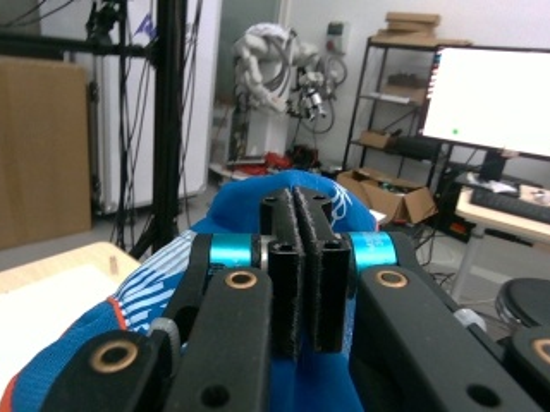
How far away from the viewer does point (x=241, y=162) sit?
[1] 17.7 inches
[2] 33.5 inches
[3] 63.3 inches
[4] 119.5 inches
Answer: 4
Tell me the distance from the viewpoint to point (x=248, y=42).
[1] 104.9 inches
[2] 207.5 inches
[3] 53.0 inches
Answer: 1
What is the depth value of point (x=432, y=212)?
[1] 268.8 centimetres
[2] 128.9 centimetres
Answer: 1
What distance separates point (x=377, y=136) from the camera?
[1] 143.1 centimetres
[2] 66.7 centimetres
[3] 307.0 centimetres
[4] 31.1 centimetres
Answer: 3
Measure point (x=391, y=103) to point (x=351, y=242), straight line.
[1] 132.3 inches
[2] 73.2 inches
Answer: 1
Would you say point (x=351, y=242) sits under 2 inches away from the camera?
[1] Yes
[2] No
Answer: 2
